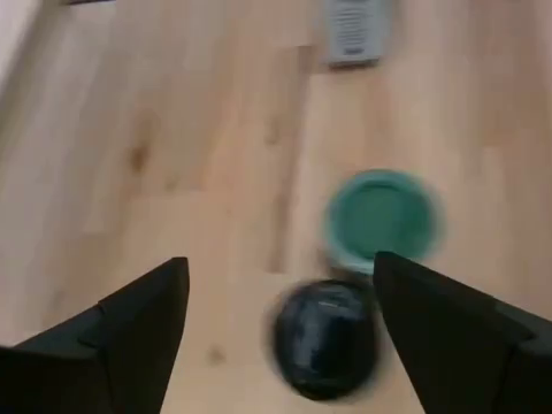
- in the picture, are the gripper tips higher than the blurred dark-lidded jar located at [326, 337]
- yes
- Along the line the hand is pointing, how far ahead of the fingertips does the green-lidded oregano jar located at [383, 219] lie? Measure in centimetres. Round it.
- ~4 centimetres
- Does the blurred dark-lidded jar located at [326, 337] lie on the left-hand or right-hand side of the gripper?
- right
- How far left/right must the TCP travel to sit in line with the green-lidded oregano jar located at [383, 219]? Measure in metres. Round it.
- 0.04 metres to the right
